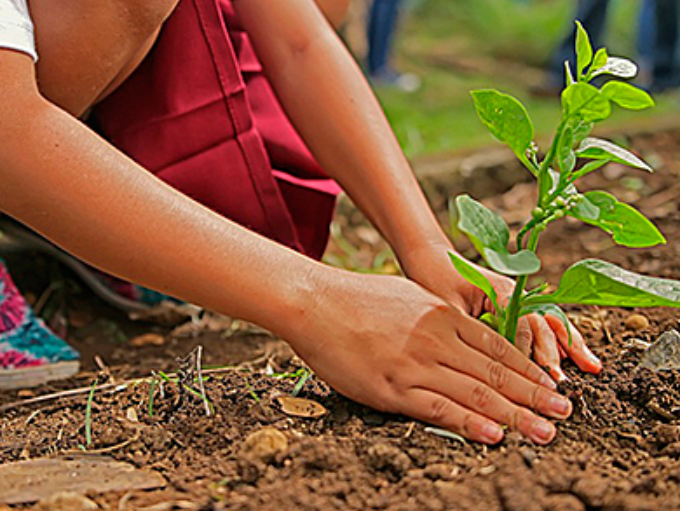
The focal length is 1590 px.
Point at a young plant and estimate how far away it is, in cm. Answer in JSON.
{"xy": [569, 201], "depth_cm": 99.6}
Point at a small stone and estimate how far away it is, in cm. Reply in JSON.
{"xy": [668, 354], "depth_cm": 107.5}
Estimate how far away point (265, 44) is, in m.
1.30
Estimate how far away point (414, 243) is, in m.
1.16
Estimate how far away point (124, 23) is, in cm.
117.1
